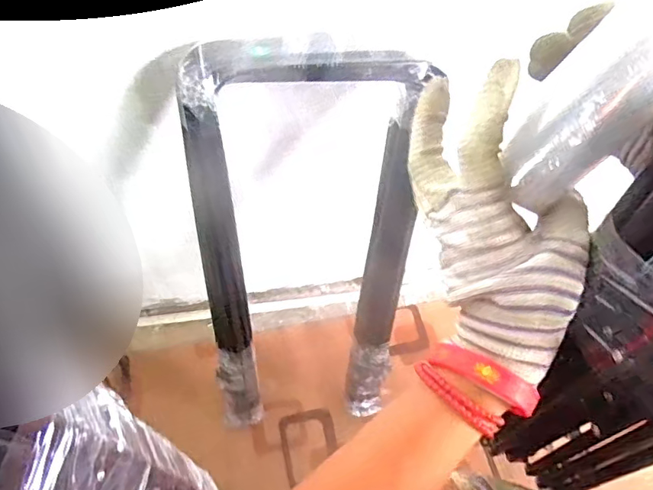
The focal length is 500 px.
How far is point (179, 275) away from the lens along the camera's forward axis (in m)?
1.294

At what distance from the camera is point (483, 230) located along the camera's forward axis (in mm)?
239

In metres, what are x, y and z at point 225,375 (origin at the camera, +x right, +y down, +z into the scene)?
(-0.223, 0.288, 1.097)

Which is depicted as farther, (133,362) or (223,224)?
(133,362)

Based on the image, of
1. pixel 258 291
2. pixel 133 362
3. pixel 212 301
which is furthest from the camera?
pixel 258 291

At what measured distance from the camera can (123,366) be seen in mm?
1230

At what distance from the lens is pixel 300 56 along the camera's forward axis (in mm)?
639

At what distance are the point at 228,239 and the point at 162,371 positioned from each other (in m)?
0.602

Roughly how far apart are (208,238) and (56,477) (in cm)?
67.5

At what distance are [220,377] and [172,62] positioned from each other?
0.684 m

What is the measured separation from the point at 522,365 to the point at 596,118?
12.4cm

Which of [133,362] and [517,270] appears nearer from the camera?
[517,270]

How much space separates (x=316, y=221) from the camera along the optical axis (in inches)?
56.60

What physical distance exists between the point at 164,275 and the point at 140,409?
1.089ft

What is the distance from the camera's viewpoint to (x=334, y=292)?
1449 millimetres

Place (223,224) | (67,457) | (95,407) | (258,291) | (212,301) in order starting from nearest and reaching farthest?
(67,457)
(95,407)
(223,224)
(212,301)
(258,291)

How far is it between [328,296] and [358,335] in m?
0.339

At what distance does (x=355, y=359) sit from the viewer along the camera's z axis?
44.01 inches

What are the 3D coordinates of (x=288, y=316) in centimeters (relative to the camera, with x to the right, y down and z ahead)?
(-10.4, 19.6, 136.8)

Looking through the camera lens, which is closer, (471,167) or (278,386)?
(471,167)

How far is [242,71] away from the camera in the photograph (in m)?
0.631

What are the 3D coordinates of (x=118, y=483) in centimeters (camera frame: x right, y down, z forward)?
(-9.7, 11.1, 23.2)
